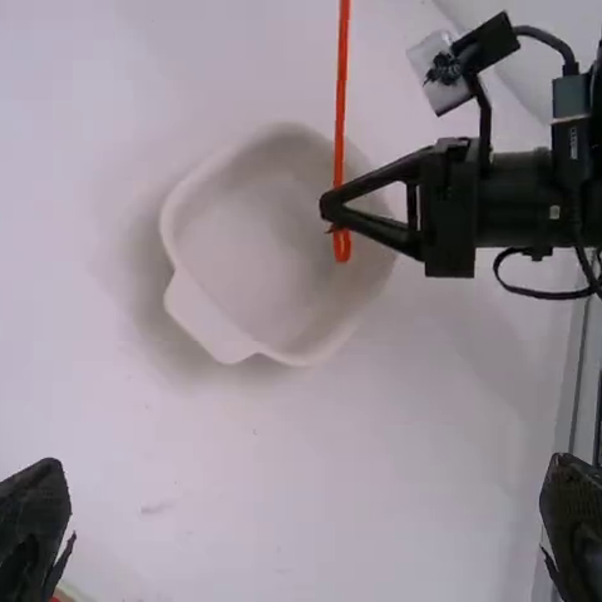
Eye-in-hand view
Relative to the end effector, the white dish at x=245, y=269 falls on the left.
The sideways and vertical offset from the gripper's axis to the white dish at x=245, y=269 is 43mm left and 58mm down.
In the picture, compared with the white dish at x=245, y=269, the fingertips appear lower.
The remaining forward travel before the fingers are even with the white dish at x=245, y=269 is 255mm.
